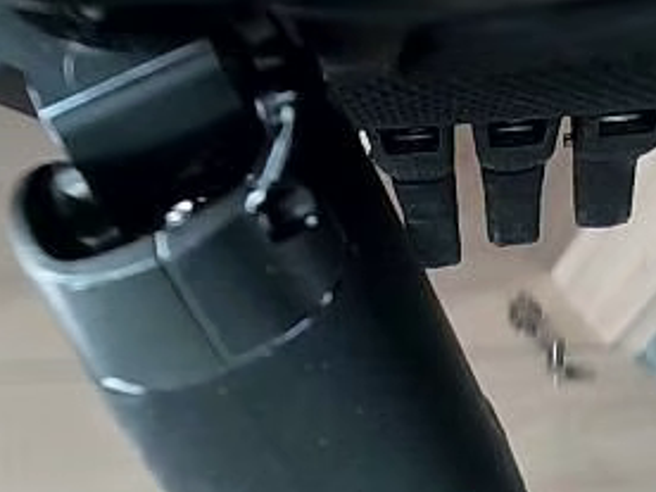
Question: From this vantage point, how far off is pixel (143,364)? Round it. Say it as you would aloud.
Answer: Six centimetres

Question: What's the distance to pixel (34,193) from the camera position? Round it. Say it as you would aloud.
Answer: Six centimetres

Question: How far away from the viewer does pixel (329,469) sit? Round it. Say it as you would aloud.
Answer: Seven centimetres

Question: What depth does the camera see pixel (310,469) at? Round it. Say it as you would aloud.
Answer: Seven centimetres

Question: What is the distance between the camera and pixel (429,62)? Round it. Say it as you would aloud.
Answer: Six centimetres

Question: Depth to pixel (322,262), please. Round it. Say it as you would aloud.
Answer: Six centimetres

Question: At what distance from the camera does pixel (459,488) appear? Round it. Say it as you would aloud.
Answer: Seven centimetres

